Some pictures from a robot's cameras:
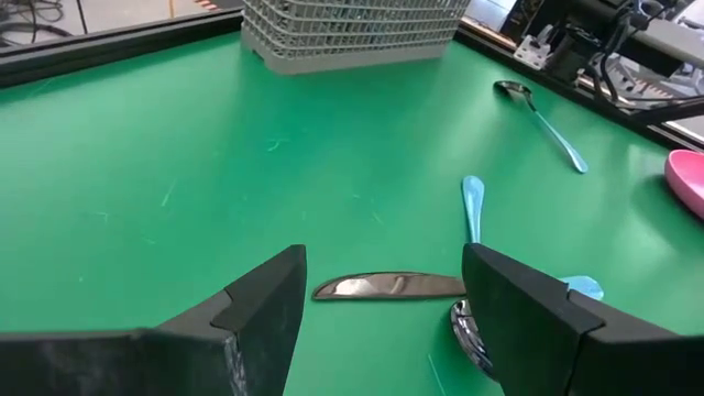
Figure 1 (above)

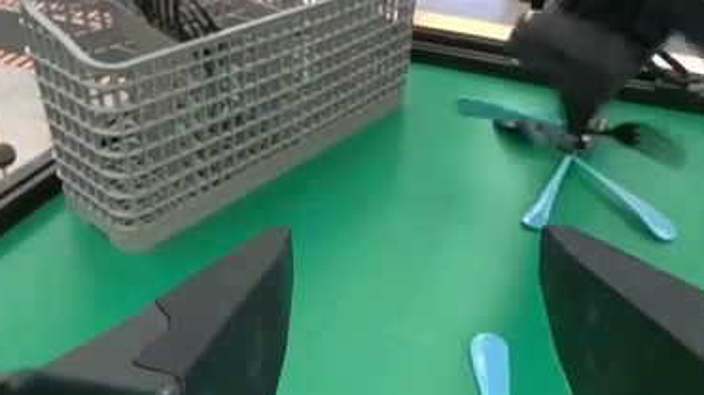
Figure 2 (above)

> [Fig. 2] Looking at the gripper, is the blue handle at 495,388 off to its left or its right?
I'm going with right.
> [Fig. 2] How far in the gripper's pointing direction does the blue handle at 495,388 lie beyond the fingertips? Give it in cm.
The blue handle at 495,388 is 16.0 cm ahead.
